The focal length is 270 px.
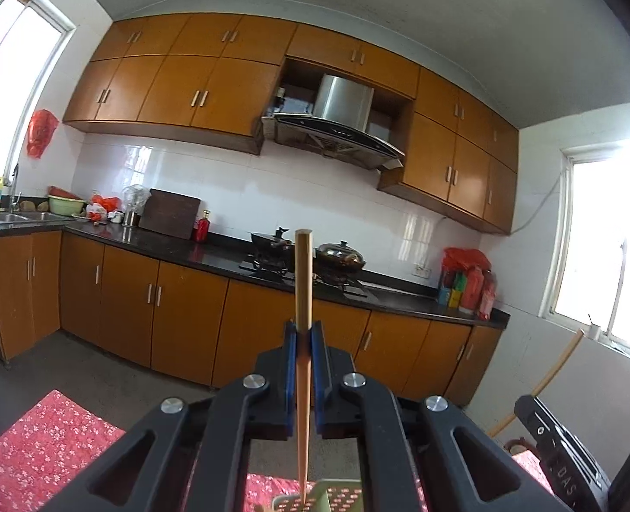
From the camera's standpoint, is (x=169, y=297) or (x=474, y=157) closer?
(x=169, y=297)

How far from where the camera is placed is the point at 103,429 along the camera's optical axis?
27.4cm

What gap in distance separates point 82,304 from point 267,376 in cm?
174.8

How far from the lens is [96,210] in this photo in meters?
1.399

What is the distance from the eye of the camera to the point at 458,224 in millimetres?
2056

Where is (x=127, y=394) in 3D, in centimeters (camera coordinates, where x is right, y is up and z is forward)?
(-97.9, -72.1, 99.3)

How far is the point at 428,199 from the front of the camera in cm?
171.6

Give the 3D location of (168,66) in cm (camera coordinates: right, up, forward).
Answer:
(-93.6, 126.4, 121.4)

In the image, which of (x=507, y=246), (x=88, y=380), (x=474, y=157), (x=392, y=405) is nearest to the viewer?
(x=392, y=405)

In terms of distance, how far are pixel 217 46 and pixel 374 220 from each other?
1685 mm

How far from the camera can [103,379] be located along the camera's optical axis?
0.993 meters

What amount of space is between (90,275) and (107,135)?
1.254 meters

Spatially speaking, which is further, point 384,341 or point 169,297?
point 384,341

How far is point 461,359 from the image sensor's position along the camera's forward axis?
153.4 centimetres

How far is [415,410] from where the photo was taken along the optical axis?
6.7cm

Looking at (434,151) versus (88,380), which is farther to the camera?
(434,151)

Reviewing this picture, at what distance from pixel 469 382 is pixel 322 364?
2.114 m

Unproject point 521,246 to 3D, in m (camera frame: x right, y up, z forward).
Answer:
(1.605, 0.089, 1.606)

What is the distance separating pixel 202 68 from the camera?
1.259 metres

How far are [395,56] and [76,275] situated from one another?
2.523 m

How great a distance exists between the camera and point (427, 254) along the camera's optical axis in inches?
80.11

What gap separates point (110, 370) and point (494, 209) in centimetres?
282.0

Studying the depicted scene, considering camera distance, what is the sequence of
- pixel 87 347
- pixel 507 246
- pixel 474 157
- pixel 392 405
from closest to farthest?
pixel 392 405 < pixel 87 347 < pixel 474 157 < pixel 507 246
